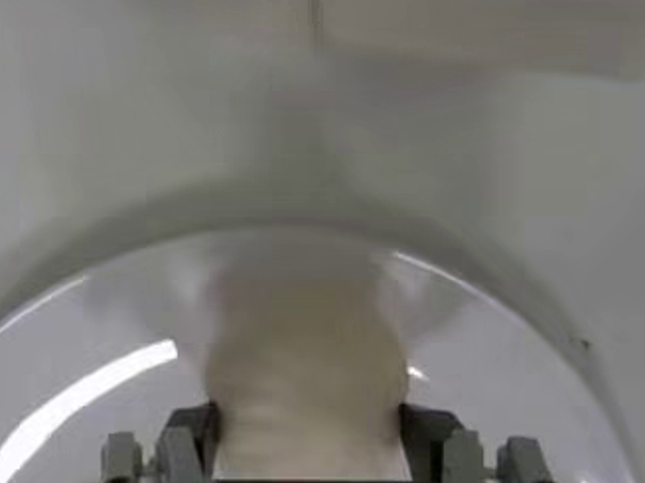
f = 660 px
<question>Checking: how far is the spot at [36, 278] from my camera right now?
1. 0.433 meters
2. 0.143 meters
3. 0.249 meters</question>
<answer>3.</answer>
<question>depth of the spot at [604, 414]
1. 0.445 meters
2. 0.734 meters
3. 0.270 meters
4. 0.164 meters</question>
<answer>3.</answer>
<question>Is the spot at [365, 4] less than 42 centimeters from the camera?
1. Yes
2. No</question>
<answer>1.</answer>
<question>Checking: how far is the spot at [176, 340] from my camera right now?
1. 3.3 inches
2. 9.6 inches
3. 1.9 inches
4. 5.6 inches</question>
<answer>2.</answer>
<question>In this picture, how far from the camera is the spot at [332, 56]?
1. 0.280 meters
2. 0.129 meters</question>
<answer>1.</answer>
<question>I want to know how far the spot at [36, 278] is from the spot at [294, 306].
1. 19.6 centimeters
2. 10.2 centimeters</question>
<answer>2.</answer>
